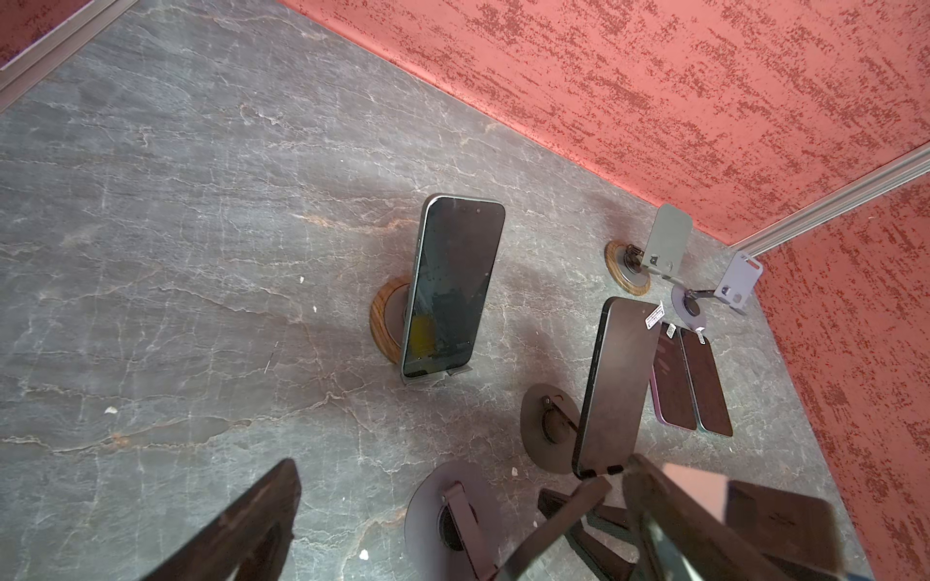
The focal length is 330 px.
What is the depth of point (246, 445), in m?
0.23
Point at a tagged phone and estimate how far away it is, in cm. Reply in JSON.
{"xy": [460, 222], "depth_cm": 23.9}
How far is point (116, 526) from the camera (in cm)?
19.1
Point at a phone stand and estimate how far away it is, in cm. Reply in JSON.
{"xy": [631, 263], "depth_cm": 53.1}
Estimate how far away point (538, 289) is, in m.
0.43
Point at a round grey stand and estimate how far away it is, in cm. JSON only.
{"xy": [431, 537], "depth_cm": 25.9}
